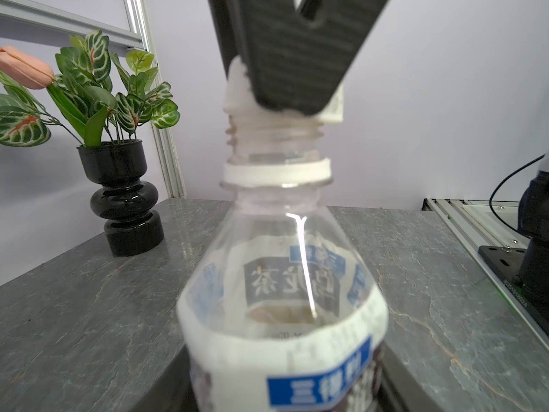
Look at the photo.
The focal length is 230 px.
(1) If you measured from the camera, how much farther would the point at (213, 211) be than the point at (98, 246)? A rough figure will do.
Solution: Approximately 0.12 m.
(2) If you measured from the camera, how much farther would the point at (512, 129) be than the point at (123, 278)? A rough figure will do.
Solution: Approximately 0.12 m.
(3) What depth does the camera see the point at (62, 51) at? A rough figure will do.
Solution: Approximately 0.32 m.
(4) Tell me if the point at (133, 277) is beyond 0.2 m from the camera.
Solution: Yes.
